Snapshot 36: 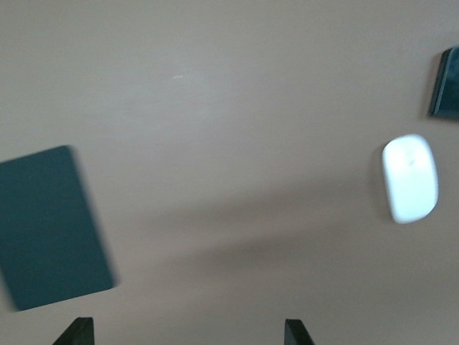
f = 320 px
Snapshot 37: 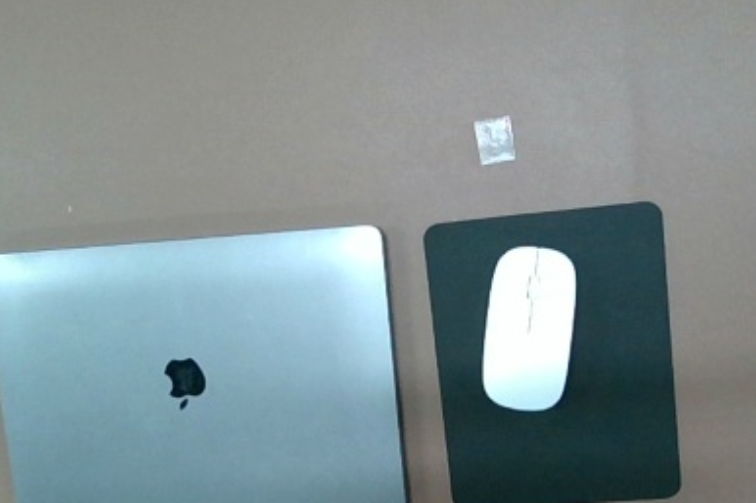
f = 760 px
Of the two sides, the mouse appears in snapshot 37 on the right.
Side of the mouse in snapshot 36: right.
